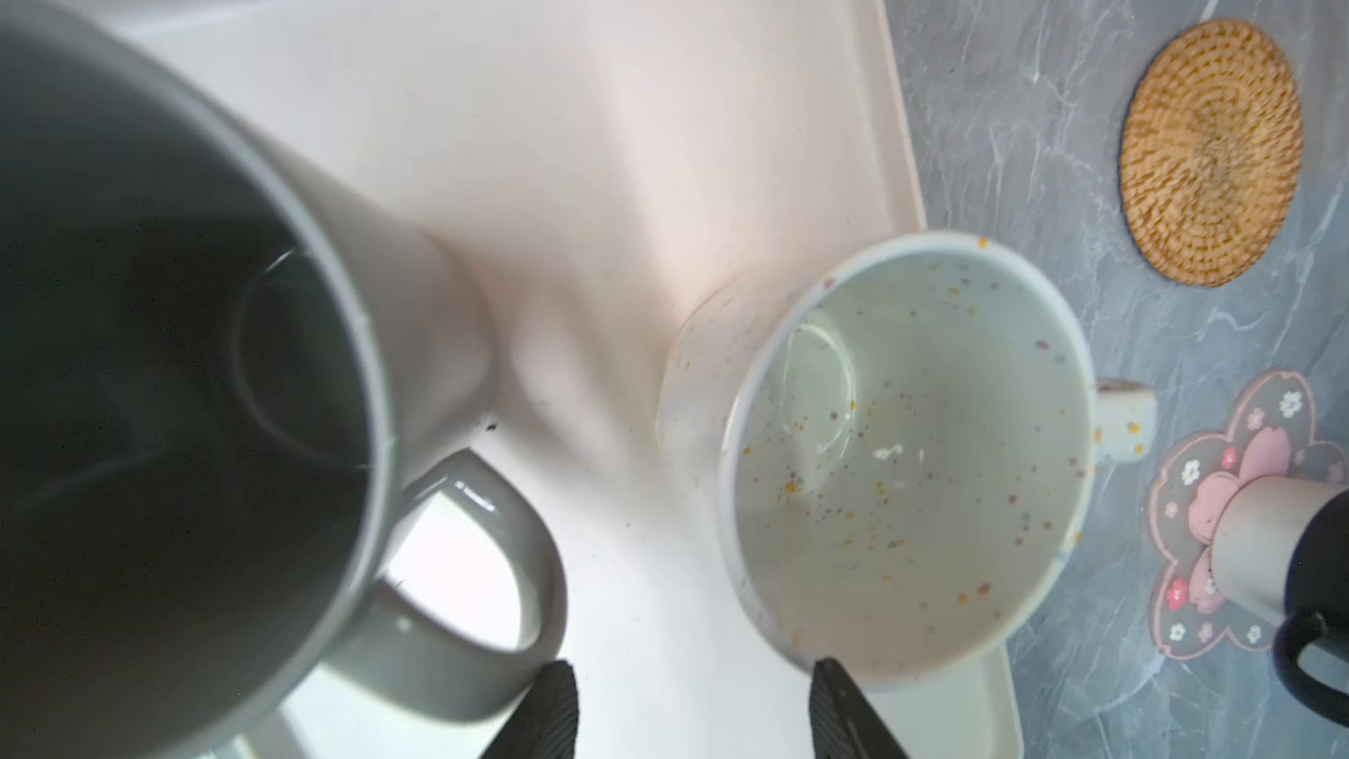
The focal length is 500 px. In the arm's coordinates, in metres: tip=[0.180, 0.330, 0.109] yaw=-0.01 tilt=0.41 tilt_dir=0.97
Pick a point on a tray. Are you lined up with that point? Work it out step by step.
Tray: at (632, 136)
Where the gripper would land: (627, 512)
Gap right in the picture ≈ 0.004 m
Gap up in the picture ≈ 0.123 m
Picture right, in the arm's axes = (cos(yaw), sin(yaw)) = (cos(-0.01), sin(-0.01)) = (1.000, -0.010)
Picture up, in the arm's axes = (-sin(yaw), cos(yaw)) = (0.010, 1.000)
Move = gap right × picture right + gap up × picture up = 0.004 × (1.000, -0.010) + 0.123 × (0.010, 1.000) = (0.005, 0.123) m
Target = tip + move = (0.180, 0.330) + (0.005, 0.123) = (0.185, 0.453) m
Distance to move = √(0.005² + 0.123²) = 0.123 m
Lined up (within 0.02 m)? 0.123 ≥ 0.02, so no
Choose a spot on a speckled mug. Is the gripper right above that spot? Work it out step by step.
Speckled mug: at (859, 398)
Where the gripper would land: (627, 512)
Gap right in the picture ≈ 0.088 m
Gap up in the picture ≈ 0.039 m
Picture right, in the arm's axes = (cos(yaw), sin(yaw)) = (cos(-0.01), sin(-0.01)) = (1.000, -0.010)
Picture up, in the arm's axes = (-sin(yaw), cos(yaw)) = (0.010, 1.000)
Move = gap right × picture right + gap up × picture up = 0.088 × (1.000, -0.010) + 0.039 × (0.010, 1.000) = (0.088, 0.038) m
Target = tip + move = (0.180, 0.330) + (0.088, 0.038) = (0.268, 0.368) m
Distance to move = √(0.088² + 0.038²) = 0.096 m
Lined up (within 0.02 m)? 0.096 ≥ 0.02, so no
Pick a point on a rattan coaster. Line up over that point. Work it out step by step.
Rattan coaster: at (1209, 164)
Where the gripper would land: (627, 512)
Gap right in the picture ≈ 0.268 m
Gap up in the picture ≈ 0.133 m
Picture right, in the arm's axes = (cos(yaw), sin(yaw)) = (cos(-0.01), sin(-0.01)) = (1.000, -0.010)
Picture up, in the arm's axes = (-sin(yaw), cos(yaw)) = (0.010, 1.000)
Move = gap right × picture right + gap up × picture up = 0.268 × (1.000, -0.010) + 0.133 × (0.010, 1.000) = (0.269, 0.130) m
Target = tip + move = (0.180, 0.330) + (0.269, 0.130) = (0.449, 0.460) m
Distance to move = √(0.269² + 0.130²) = 0.299 m
Lined up before the move (within 0.02 m)? 0.299 ≥ 0.02, so no
